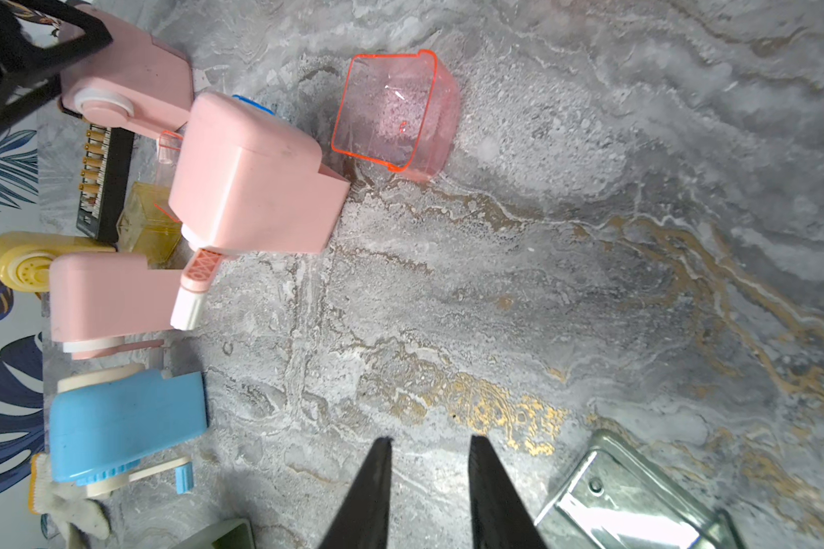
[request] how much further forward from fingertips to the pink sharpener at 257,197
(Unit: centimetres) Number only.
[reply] 10.5
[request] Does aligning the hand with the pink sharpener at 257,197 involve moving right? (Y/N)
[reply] N.
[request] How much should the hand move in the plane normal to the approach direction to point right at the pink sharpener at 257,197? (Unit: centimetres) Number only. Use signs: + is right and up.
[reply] (-9.0, 3.9)
